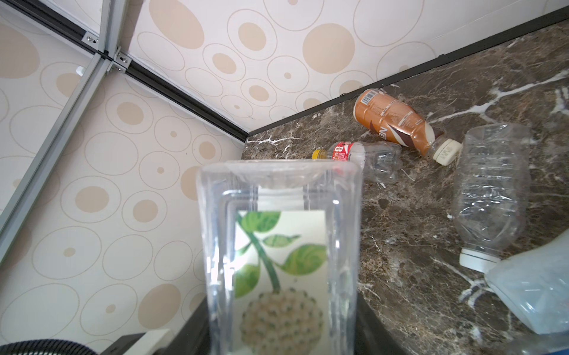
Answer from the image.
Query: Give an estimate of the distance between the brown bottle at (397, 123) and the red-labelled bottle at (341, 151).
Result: about 9.0cm
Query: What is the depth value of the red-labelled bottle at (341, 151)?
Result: about 34.2cm
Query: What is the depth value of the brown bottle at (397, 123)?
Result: about 30.1cm
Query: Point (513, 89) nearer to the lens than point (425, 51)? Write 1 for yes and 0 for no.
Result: 1
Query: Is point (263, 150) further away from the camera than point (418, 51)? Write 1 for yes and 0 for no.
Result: 1
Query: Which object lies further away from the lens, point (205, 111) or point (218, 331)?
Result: point (205, 111)
